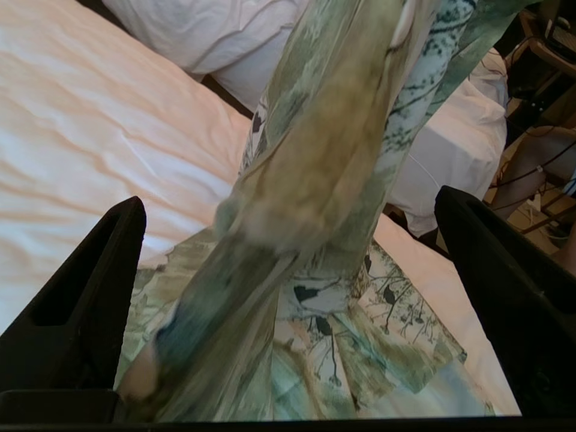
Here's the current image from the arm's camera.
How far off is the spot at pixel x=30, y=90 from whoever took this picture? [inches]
17.1

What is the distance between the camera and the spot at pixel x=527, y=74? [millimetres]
1256

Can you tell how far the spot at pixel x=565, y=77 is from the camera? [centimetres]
116.1

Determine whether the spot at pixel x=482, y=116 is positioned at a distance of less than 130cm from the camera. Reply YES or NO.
YES

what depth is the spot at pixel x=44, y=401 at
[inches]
2.3

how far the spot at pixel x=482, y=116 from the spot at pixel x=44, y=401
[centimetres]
110.9

